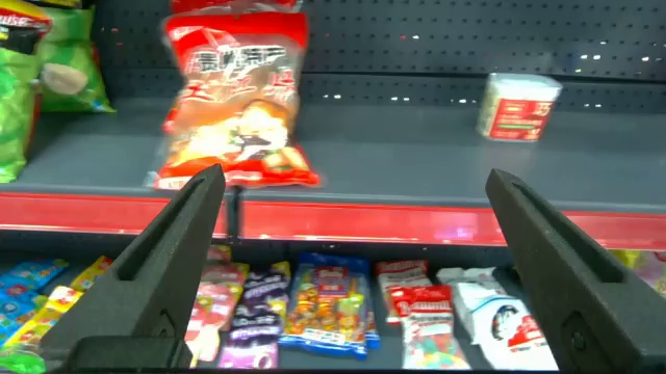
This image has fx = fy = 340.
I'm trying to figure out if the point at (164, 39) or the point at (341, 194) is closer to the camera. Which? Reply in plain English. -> Looking at the point at (164, 39) and the point at (341, 194), what sits nearer the lens is the point at (341, 194).
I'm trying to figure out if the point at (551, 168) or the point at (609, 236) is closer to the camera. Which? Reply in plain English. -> Looking at the point at (551, 168) and the point at (609, 236), what sits nearer the lens is the point at (609, 236).
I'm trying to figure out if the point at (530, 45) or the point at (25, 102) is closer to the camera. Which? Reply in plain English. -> Looking at the point at (530, 45) and the point at (25, 102), what sits nearer the lens is the point at (25, 102).
